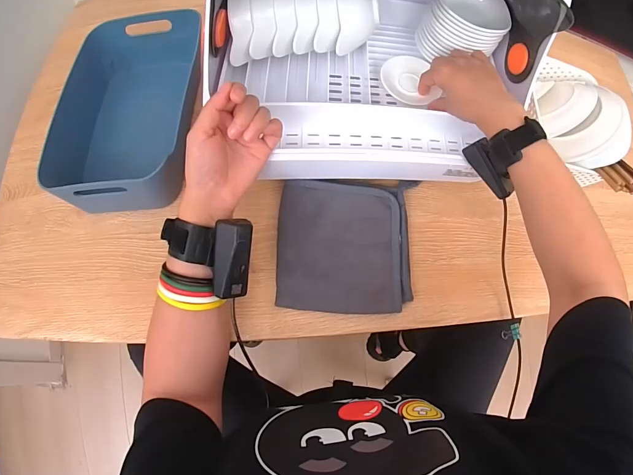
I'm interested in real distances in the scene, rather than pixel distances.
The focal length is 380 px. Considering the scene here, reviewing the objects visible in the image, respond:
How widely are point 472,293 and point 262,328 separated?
0.250m

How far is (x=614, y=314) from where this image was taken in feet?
0.758

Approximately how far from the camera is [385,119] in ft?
1.449

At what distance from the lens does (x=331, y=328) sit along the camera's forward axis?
40.5cm

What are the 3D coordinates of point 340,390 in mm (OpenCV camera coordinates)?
(24, 193, 454)

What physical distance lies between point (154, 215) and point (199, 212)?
13.3 cm

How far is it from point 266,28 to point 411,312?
36.3 centimetres

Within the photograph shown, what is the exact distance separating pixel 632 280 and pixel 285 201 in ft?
1.799

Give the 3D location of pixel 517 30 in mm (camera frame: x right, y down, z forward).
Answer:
(237, -276, 383)

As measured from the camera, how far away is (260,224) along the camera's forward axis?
425 millimetres

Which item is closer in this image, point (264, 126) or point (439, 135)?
point (264, 126)

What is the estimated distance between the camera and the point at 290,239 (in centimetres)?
41.6

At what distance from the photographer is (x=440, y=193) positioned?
464 millimetres

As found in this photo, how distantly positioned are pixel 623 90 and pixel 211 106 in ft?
2.666

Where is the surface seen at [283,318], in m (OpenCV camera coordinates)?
(-0.038, 0.086, 0.400)

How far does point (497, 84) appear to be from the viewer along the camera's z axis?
0.334 metres

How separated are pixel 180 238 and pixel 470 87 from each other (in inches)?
12.47

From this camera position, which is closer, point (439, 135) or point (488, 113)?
point (488, 113)

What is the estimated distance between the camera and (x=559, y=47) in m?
0.624

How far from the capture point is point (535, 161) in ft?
0.988
